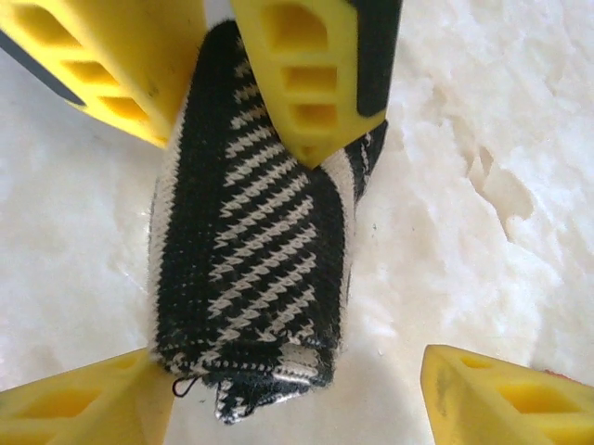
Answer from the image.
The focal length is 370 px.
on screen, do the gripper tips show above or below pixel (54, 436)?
Above
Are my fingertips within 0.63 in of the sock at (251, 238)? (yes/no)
No
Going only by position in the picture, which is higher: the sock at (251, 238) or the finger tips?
The sock at (251, 238)
